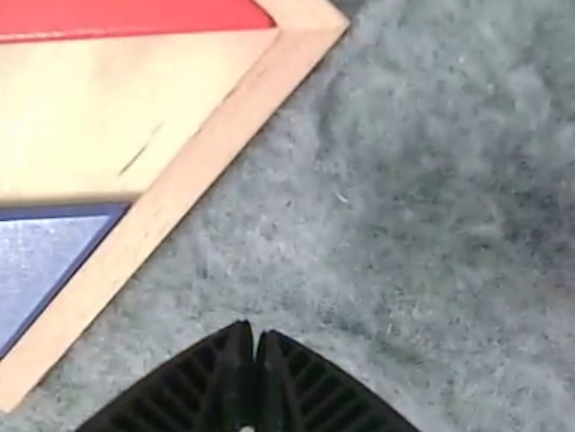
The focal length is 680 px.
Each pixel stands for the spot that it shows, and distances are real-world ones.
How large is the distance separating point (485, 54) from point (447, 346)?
0.069m

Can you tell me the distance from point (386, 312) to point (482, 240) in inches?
1.13

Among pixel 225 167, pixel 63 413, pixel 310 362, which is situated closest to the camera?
pixel 310 362

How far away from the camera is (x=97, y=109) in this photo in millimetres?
152

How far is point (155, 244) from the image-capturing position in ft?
0.498

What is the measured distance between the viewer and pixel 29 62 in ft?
0.493

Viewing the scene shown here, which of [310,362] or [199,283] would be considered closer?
[310,362]

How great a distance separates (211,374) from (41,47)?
0.270ft

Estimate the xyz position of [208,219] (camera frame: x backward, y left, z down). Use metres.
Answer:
(-0.159, 0.018, 0.001)

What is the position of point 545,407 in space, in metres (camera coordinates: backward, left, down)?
(-0.167, -0.065, 0.048)

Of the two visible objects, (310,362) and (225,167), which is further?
(225,167)

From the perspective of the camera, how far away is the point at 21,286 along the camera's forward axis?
15.5 cm

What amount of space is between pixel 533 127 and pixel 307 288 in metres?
0.063

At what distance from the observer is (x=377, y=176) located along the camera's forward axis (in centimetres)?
15.4

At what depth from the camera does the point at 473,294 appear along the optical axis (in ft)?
0.527

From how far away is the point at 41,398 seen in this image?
0.172m

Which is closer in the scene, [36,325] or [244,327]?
[244,327]

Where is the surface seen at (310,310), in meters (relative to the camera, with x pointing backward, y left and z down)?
(-0.164, -0.006, 0.023)

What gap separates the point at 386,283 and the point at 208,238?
4.4 centimetres

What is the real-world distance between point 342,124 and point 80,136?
2.30 inches

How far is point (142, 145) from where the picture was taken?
15.3cm

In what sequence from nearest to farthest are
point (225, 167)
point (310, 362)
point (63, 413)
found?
point (310, 362), point (225, 167), point (63, 413)

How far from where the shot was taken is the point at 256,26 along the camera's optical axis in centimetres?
13.9
